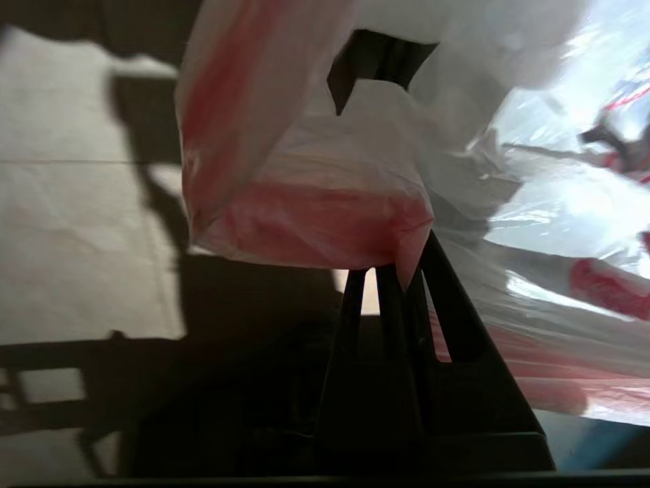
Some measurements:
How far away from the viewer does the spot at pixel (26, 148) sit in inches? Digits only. 16.3
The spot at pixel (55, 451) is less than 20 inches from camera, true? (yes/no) No.
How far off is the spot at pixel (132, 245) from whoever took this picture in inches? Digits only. 19.2
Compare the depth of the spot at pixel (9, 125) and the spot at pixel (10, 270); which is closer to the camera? spot at pixel (9, 125)
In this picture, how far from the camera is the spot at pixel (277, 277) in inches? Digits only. 21.2
